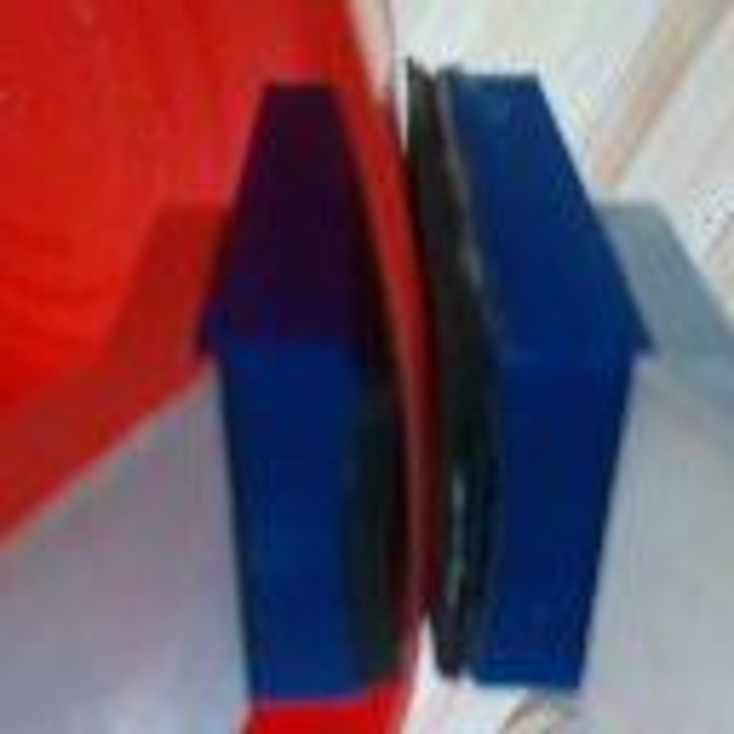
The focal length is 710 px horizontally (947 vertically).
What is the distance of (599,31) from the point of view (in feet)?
1.201

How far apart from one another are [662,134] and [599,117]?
40 millimetres

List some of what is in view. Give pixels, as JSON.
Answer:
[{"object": "red bowl", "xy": [100, 209]}]

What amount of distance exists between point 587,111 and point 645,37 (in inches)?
1.53

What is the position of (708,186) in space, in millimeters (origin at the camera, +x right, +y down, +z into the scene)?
(195, -77, 410)

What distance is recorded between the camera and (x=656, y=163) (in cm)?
39.8

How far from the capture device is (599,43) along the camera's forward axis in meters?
0.368

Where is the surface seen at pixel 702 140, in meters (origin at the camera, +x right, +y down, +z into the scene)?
(0.187, -0.094, 0.399)

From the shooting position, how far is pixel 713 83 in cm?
38.9

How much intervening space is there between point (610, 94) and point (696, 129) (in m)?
0.057

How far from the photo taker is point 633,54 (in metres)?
0.374

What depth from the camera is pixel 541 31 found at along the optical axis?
361 millimetres

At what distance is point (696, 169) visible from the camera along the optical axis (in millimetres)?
405

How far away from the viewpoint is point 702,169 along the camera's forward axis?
0.406 m
